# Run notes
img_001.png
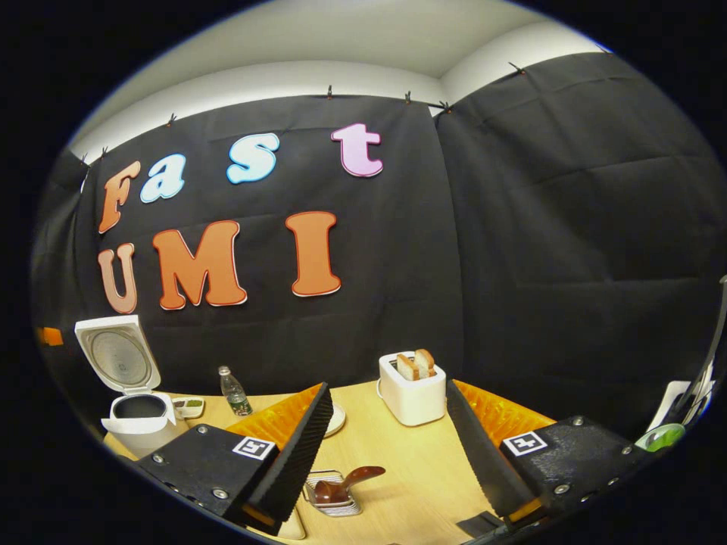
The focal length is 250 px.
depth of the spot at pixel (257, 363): 74.2 centimetres
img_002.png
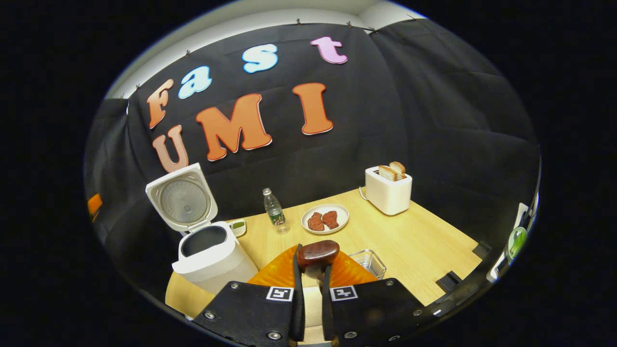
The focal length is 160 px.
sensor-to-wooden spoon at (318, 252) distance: 9.6 centimetres
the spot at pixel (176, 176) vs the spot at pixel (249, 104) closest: the spot at pixel (176, 176)
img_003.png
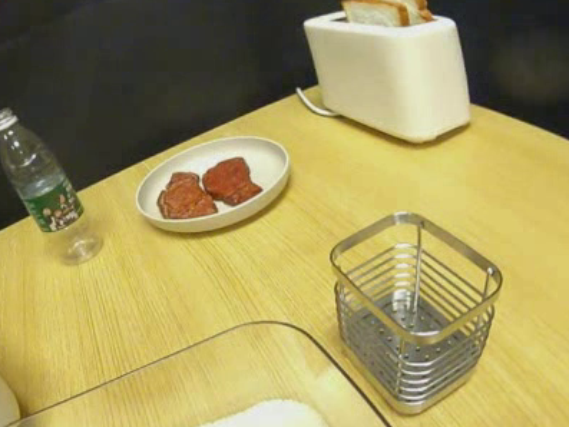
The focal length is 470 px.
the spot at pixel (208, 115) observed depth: 80.9 centimetres
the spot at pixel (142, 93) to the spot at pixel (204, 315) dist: 49.5 centimetres
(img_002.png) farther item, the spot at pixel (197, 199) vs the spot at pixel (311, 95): the spot at pixel (311, 95)
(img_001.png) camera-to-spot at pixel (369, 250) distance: 83.2 centimetres
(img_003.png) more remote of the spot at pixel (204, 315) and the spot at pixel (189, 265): the spot at pixel (189, 265)
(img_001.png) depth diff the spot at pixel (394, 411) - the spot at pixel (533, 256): -8.9 centimetres
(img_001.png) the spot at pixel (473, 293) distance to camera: 83.0 centimetres
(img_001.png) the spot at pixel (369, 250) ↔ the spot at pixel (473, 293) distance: 42.6 centimetres
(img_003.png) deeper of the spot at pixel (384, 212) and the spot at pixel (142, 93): the spot at pixel (142, 93)
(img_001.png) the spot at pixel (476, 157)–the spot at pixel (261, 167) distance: 79.6 centimetres
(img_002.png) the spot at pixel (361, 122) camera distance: 76.2 centimetres
